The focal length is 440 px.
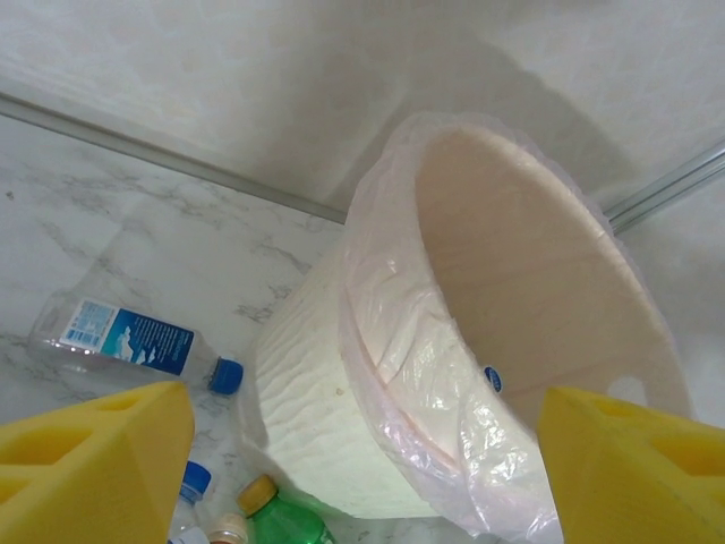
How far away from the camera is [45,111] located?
0.46 m

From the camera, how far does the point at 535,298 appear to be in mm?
421

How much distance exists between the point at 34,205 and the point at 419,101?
41.2 centimetres

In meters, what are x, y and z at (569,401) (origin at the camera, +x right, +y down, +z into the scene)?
(0.039, 0.025, 0.082)

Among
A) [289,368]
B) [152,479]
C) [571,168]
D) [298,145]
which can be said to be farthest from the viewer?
[571,168]

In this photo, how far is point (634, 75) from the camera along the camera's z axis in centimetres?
51.9

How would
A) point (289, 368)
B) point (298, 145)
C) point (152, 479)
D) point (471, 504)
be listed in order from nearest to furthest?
point (152, 479)
point (471, 504)
point (289, 368)
point (298, 145)

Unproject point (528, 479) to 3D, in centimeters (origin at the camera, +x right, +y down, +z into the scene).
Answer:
(7.2, 9.1, 19.0)

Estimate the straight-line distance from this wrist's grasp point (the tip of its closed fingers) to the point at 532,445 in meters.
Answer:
0.12

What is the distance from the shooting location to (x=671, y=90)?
54.5cm

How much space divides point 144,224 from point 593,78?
1.746ft

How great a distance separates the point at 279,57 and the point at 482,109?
0.25 m

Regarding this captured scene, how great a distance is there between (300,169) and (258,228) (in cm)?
10.6

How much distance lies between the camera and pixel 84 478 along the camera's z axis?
0.06 m

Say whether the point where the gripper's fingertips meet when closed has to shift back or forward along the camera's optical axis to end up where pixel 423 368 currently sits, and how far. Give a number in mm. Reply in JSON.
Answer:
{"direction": "forward", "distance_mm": 108}

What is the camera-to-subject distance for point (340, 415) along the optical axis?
0.27 meters

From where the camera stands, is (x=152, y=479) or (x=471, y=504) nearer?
(x=152, y=479)

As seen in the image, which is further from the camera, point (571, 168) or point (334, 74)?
point (571, 168)

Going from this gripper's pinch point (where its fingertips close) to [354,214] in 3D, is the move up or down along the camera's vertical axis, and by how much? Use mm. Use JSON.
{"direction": "up", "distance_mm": 62}

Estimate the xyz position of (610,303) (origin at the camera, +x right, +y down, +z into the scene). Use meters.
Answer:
(0.212, 0.028, 0.374)

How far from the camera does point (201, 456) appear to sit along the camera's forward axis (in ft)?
1.27

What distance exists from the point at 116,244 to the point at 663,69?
638mm

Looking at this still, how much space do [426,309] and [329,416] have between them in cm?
11.9

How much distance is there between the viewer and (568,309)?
0.40 meters

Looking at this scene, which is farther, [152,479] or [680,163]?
[680,163]

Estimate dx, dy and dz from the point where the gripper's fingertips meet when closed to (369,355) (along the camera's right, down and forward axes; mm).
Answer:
(4, 15, 137)

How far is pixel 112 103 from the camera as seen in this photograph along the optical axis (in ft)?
1.56
